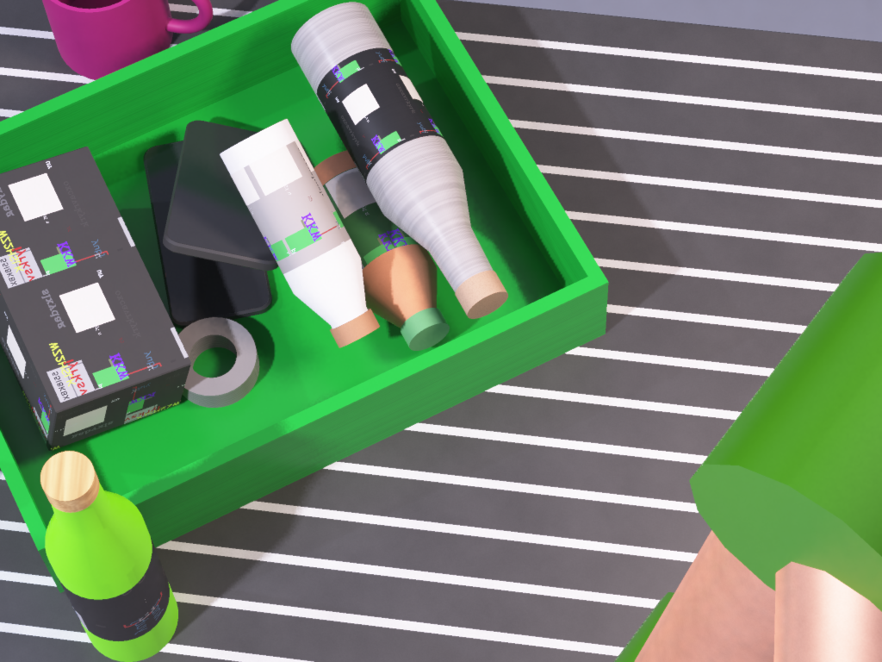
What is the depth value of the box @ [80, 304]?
It's about 4.9 feet away.
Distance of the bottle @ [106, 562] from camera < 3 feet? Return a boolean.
False
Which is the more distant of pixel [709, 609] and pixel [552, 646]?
Pixel [552, 646] is farther.
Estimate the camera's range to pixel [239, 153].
Approximately 4.9 feet.
